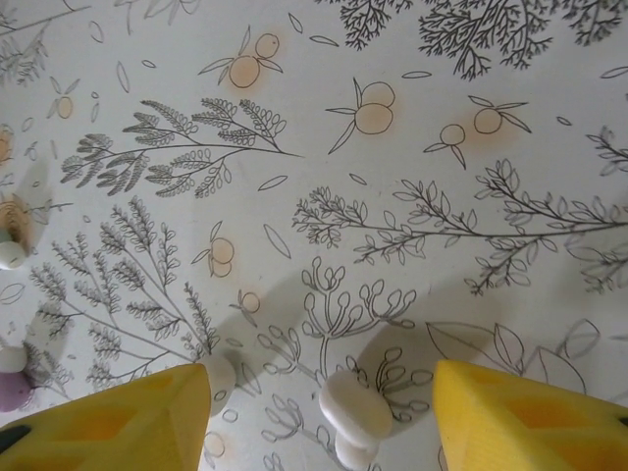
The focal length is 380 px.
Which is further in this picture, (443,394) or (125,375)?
(125,375)

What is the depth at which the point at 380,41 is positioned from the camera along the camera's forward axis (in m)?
0.11

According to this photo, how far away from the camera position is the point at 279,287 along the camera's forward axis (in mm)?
124

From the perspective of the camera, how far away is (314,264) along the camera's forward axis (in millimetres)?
119

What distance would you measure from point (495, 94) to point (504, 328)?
6.0cm

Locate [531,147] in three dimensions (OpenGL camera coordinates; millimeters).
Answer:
(54, 22, -95)

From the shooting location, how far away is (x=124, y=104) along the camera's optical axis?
0.484ft

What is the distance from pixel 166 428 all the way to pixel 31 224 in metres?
0.15

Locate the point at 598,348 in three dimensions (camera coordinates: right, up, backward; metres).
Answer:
(0.068, -0.027, -0.091)

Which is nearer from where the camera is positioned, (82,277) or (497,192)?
(497,192)

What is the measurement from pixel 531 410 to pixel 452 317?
3.4 cm

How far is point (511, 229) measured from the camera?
9.7 centimetres

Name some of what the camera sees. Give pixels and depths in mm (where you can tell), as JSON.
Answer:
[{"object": "floral-printed worktop", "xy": [393, 196], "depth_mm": 109}, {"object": "pink-purple earbud", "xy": [14, 392]}, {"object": "whitish bean-sized plastic earbud", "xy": [353, 412], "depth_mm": 103}]

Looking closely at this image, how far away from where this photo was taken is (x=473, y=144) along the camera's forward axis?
0.10 m

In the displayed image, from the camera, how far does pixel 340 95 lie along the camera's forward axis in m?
0.11

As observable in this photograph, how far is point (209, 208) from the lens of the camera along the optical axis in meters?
0.13

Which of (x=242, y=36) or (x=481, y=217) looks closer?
(x=481, y=217)

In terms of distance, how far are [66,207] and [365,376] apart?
14.2 cm
